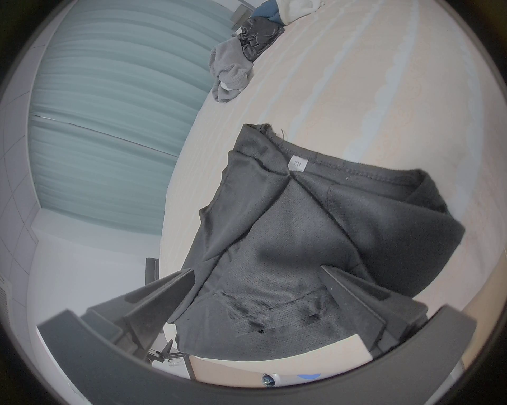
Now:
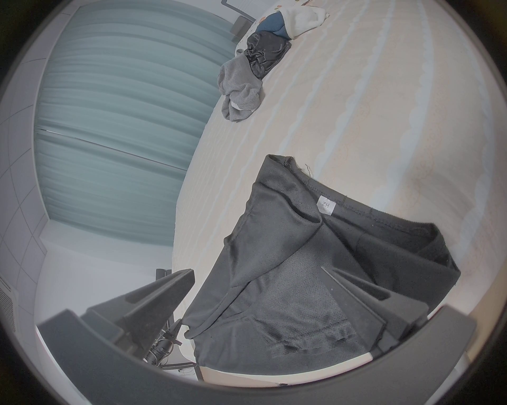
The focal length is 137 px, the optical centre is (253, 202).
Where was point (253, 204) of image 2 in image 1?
[228, 172]
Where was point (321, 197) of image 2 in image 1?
[293, 157]
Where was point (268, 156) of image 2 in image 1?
[245, 124]
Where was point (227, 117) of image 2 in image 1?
[217, 98]
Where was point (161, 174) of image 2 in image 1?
[153, 160]
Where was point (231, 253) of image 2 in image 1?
[206, 225]
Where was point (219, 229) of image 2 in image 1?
[200, 206]
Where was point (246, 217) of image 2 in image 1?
[221, 187]
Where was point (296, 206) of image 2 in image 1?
[266, 166]
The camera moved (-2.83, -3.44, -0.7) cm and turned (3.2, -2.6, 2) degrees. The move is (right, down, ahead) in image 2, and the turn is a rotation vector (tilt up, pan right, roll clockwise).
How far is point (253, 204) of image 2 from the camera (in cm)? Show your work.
Same point in image 1: (228, 172)
Lens distortion: small
With the camera's turn undone = (228, 172) rotated by (-3.2, 2.6, -2) degrees = (234, 181)
Parallax in y = 181 - 204 = -23 px
Pixels from centre = 181 - 202 = -21 px
Depth = (focal length · move down - pixels from centre · move ahead) / parallax = (137 · (-3.44) - (-21) · (-0.7)) / (-23) = (-471.28 - 14.7) / (-23) = -485.98 / (-23) = 21.1 cm
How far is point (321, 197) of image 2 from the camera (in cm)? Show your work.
Same point in image 1: (293, 157)
Lens distortion: small
With the camera's turn undone = (293, 157) rotated by (-3.2, 2.6, -2) degrees = (298, 163)
Parallax in y = 163 - 197 = -34 px
Pixels from centre = 163 - 202 = -39 px
Depth = (focal length · move down - pixels from centre · move ahead) / parallax = (137 · (-3.44) - (-39) · (-0.7)) / (-34) = (-471.28 - 27.3) / (-34) = -498.58 / (-34) = 14.7 cm
